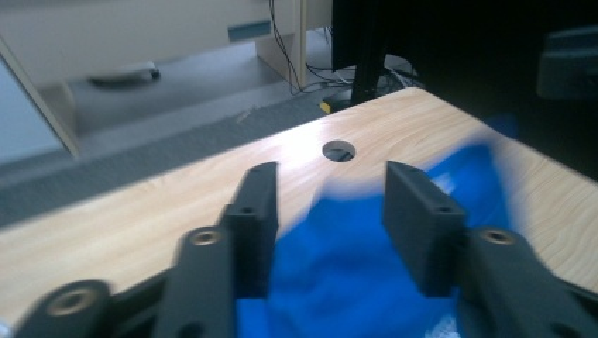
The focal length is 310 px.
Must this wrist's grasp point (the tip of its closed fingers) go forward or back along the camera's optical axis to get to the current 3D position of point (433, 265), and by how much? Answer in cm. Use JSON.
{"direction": "back", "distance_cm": 3.9}

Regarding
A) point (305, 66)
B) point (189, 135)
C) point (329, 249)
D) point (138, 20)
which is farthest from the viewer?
point (305, 66)

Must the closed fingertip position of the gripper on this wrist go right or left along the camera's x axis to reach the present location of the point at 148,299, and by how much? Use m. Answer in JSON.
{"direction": "left", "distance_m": 0.040}

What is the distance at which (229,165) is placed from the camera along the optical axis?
1.402 ft

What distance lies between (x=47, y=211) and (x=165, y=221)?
1012 millimetres

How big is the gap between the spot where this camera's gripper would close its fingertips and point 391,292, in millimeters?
228

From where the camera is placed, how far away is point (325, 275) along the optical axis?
30.8 cm

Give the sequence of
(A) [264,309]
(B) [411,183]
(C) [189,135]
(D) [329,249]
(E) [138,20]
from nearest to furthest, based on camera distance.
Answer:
(B) [411,183], (A) [264,309], (D) [329,249], (E) [138,20], (C) [189,135]

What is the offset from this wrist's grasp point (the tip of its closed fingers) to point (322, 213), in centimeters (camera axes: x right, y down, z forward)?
(1.8, 4.5, 25.3)

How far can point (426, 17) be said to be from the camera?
1.12 meters

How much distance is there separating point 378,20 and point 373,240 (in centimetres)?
116.3

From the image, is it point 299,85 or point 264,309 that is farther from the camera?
point 299,85

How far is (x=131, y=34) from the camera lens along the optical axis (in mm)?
1149

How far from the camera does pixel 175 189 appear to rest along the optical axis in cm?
39.5

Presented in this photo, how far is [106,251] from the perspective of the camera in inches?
12.93

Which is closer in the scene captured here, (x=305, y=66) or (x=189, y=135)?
(x=189, y=135)

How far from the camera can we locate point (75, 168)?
121.6 centimetres

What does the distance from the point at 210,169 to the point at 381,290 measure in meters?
0.26

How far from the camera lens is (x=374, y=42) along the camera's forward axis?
1.31 m

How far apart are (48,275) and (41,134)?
1.17 m

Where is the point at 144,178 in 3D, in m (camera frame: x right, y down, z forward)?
(-0.599, 0.034, 1.181)

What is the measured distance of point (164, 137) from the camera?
136.0 cm

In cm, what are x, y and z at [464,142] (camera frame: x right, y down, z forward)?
(25.3, -4.0, 46.6)

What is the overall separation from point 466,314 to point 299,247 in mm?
274

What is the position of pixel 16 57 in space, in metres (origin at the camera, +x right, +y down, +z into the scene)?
(-0.955, -0.379, 1.027)

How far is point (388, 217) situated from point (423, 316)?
0.23 meters

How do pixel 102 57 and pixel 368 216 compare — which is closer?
pixel 368 216
